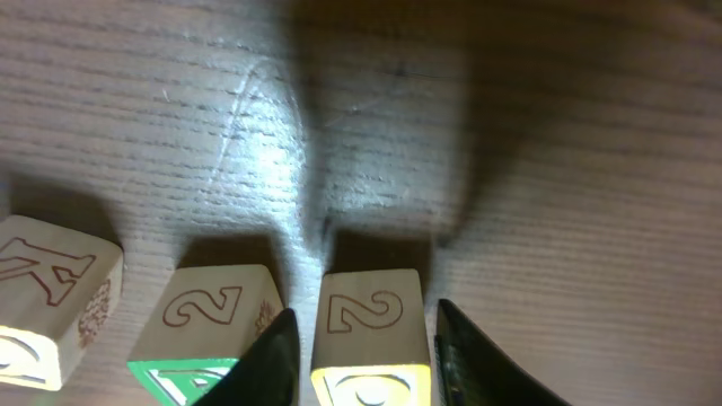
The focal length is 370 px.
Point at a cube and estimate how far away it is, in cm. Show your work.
Position in the image: (369, 362)
Opposite edges: (315, 337), (425, 337)
Apparent size = 425 - 315 = 110 px
Real size ~ 2.8 cm
Depth = focal length * real size / apparent size = 370 * 2.8 / 110 = 9.4 cm
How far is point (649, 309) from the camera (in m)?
0.12
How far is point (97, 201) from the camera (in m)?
0.10
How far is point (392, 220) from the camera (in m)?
0.10
